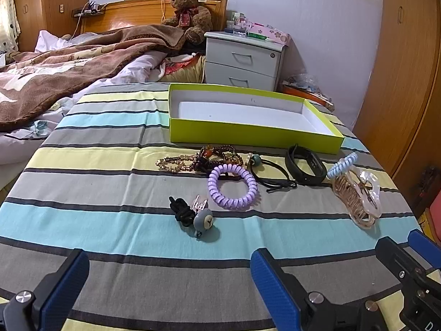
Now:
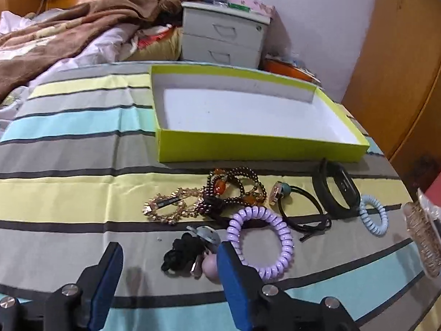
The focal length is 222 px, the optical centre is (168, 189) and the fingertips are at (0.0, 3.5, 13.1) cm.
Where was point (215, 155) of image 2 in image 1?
[211, 140]
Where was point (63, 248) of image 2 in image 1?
[101, 182]
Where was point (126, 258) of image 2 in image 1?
[142, 187]
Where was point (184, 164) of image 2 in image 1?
[188, 144]
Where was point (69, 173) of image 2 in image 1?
[109, 145]
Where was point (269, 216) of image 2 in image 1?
[239, 169]
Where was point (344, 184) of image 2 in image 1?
[313, 163]
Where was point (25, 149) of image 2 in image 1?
[77, 132]
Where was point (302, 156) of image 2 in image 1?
[281, 145]
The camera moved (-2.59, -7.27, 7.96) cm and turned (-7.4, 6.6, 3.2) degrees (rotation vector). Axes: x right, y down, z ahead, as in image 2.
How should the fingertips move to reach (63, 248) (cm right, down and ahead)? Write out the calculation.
Same point in image 1: (101, 182)
Lens distortion: too large to triangulate
Depth ≈ 13.8 cm
Right of the camera ≈ -7.3 cm
Down from the camera ≈ 4.1 cm
Offset = (right, down, depth) − fingertips = (-7.3, 4.1, 13.8) − (0.0, 3.5, 13.1) = (-7.3, 0.6, 0.7) cm
Would the fingertips close on that exact spot? no
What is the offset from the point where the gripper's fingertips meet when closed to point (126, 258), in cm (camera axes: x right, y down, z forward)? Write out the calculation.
Same point in image 1: (142, 187)
Lens distortion: small
With the camera's turn undone = (142, 187) rotated by (7.4, -6.6, -3.2) degrees = (114, 160)
Disparity in y = 160 − 258 = -98 px
Pixels from centre = 160 − 189 = -29 px
Depth = (focal length × move down − pixels from centre × move ahead) ÷ disparity = (222 × (-7.27) − (-29) × 7.96) ÷ (-98) = (-1613.94 − (-230.84)) ÷ (-98) = -1383.1 ÷ (-98) = 14.1 cm
Right of the camera ≈ -2.8 cm
Down from the camera ≈ 4.6 cm
Offset = (right, down, depth) − fingertips = (-2.8, 4.6, 14.1) − (0.0, 3.5, 13.1) = (-2.8, 1.1, 1.0) cm
Would the fingertips close on that exact spot? maybe
